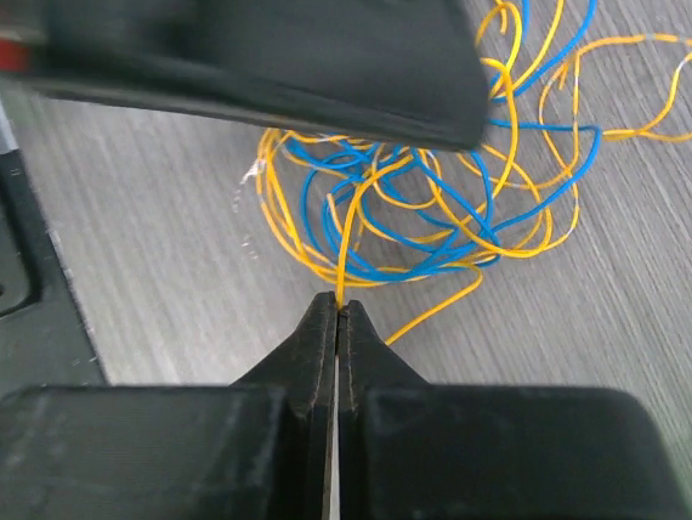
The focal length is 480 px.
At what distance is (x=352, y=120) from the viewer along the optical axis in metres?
0.074

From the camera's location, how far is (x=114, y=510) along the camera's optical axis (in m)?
0.030

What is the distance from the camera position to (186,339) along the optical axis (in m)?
0.212

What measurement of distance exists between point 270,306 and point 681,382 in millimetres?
182

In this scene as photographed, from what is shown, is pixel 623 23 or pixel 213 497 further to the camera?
pixel 623 23

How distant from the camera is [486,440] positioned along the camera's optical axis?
1.29 inches

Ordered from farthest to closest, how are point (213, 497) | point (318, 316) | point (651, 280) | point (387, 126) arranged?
point (651, 280)
point (318, 316)
point (387, 126)
point (213, 497)

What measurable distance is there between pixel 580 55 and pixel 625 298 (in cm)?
10.9

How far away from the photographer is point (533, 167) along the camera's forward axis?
0.208 meters

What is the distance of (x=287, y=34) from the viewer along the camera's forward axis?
6.5 cm

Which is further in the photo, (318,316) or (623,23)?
(623,23)

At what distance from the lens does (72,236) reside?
215 millimetres

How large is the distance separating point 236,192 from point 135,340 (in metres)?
0.080

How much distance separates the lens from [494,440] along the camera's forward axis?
3.3 cm

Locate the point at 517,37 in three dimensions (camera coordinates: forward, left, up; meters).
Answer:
(0.208, -0.076, 0.099)

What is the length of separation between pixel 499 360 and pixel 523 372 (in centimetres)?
1.2

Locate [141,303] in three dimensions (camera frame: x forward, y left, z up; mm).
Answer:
(213, 92, -19)

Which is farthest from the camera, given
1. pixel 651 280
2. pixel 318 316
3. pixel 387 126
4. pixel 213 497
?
pixel 651 280

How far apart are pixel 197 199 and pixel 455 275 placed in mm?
120

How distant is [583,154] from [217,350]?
183 millimetres

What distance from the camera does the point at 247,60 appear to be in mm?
62

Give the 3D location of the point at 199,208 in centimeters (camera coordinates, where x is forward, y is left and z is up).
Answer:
(21.3, 6.6, 2.3)
